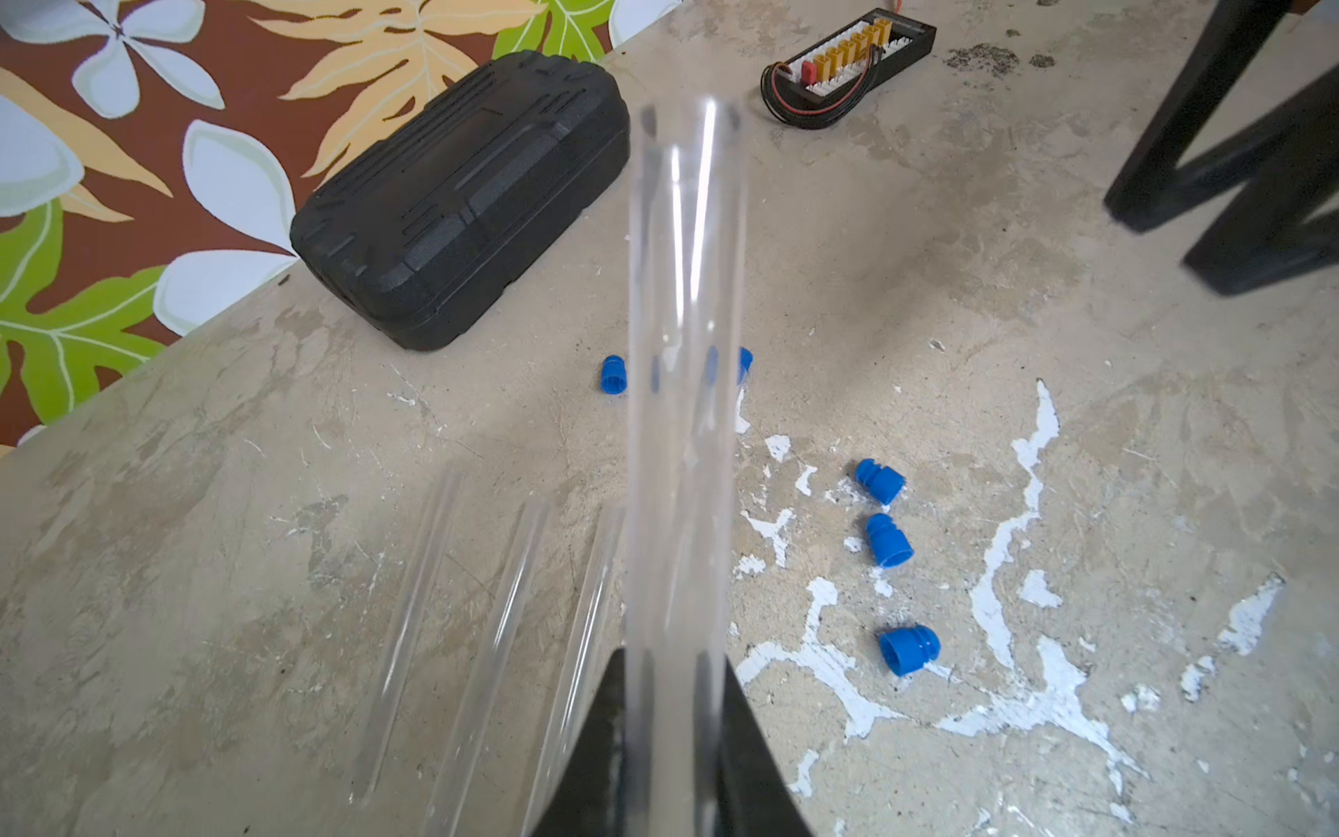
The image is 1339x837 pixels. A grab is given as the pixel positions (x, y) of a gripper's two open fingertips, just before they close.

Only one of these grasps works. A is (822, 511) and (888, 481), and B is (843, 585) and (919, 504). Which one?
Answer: B

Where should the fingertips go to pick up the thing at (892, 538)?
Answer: [[849, 559], [918, 527]]

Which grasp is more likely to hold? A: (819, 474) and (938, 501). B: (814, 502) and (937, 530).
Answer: A

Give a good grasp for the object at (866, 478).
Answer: [[829, 470], [927, 496]]

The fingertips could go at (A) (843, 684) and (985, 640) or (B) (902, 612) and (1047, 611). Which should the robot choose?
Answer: A

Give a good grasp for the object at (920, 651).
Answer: [[862, 648], [953, 649]]

